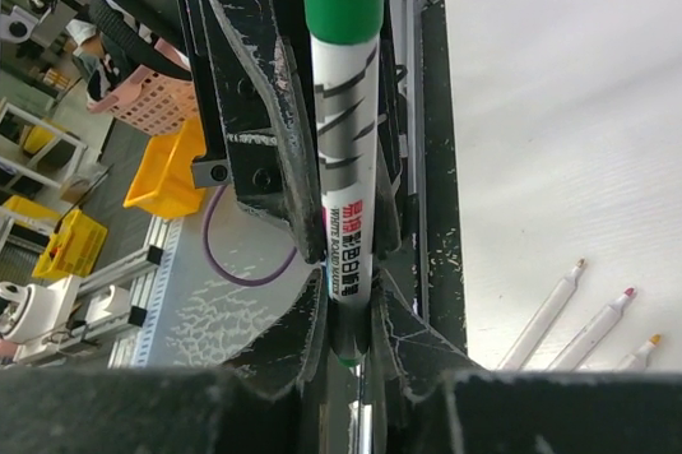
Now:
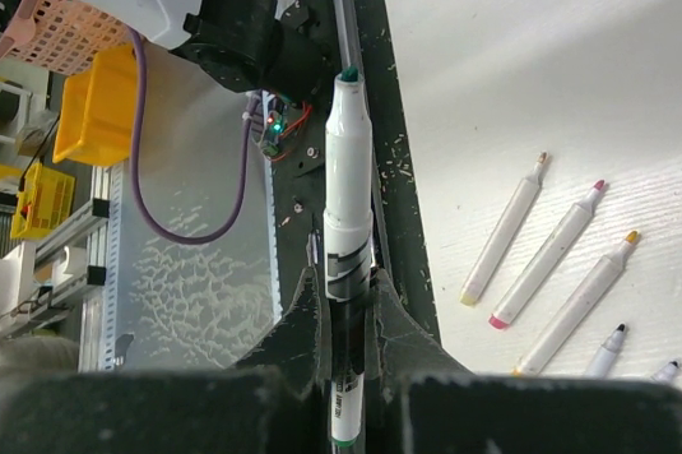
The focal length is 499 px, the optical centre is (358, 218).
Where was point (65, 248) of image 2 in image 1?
[111, 286]
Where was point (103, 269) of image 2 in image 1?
[144, 312]
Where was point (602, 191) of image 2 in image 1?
[631, 298]
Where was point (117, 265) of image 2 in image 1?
[159, 310]
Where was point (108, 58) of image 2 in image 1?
[194, 126]
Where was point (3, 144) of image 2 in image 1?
[48, 187]
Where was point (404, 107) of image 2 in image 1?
[460, 206]
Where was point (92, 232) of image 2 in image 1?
[139, 276]
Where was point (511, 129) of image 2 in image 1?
[555, 236]
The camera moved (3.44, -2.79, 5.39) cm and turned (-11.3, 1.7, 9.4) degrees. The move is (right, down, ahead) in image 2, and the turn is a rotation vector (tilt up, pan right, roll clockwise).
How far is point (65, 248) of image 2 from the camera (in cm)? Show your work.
In image 1: (111, 286)
Lens distortion: small
Corrected for the turn = (111, 286) rotated by (11.3, -1.7, -9.4) degrees = (103, 228)
Shift in x = 103 - 65 = 38 px
Pixels from centre = 103 - 358 = -255 px
Depth = (focal length × move right - pixels from centre × move ahead) / shift = (499 × 3.44 - (-255) × 5.39) / 38 = (1716.56 - (-1374.45)) / 38 = 3091.01 / 38 = 81.3 cm
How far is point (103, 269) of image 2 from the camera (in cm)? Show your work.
In image 1: (144, 312)
Lens distortion: small
Corrected for the turn = (144, 312) rotated by (11.3, -1.7, -9.4) degrees = (142, 248)
Shift in x = 142 - 103 = 39 px
Pixels from centre = 142 - 358 = -216 px
Depth = (focal length × move right - pixels from centre × move ahead) / shift = (499 × 3.44 - (-216) × 5.39) / 39 = (1716.56 - (-1164.24)) / 39 = 2880.8 / 39 = 73.9 cm
